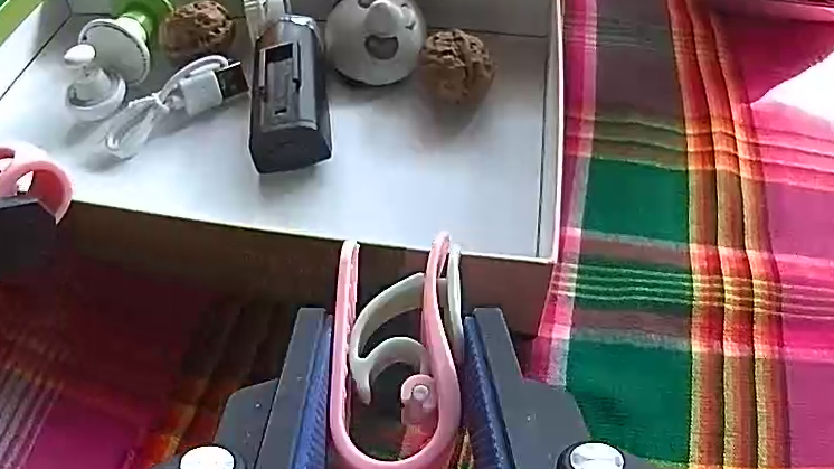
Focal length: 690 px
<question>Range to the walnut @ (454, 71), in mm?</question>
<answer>roughly 244 mm</answer>
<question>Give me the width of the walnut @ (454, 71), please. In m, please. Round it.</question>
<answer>roughly 0.03 m</answer>
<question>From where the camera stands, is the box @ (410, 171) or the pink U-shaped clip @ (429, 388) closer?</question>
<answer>the pink U-shaped clip</answer>
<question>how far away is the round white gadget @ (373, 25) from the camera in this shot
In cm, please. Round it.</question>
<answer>roughly 26 cm</answer>
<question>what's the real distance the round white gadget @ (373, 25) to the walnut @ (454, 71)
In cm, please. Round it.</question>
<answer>roughly 4 cm</answer>
